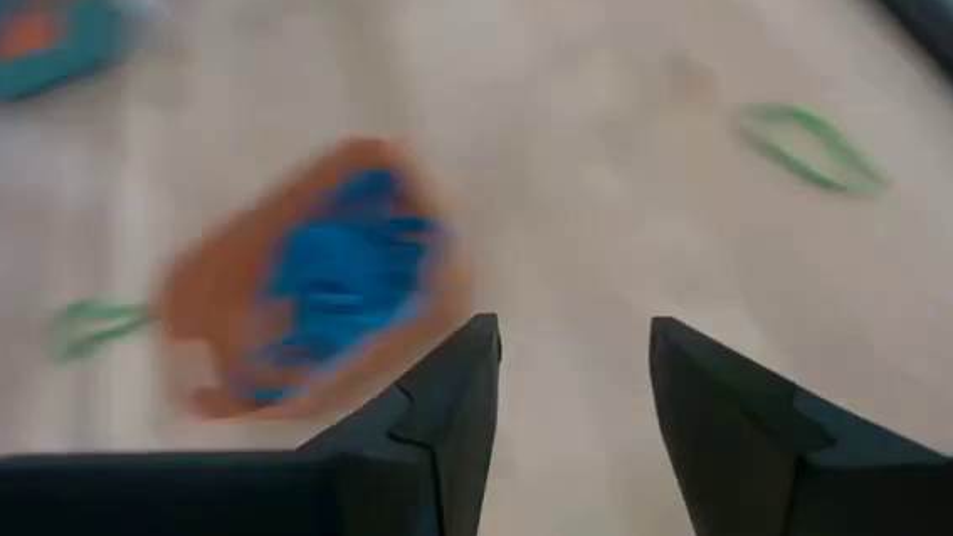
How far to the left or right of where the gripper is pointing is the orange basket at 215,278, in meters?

0.190m to the left

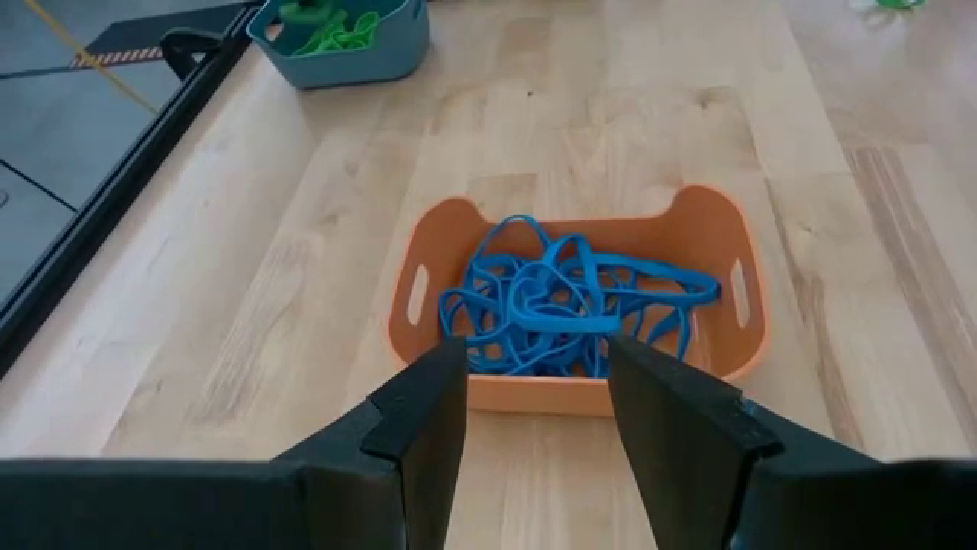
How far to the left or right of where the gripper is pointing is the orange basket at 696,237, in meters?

0.089m to the right

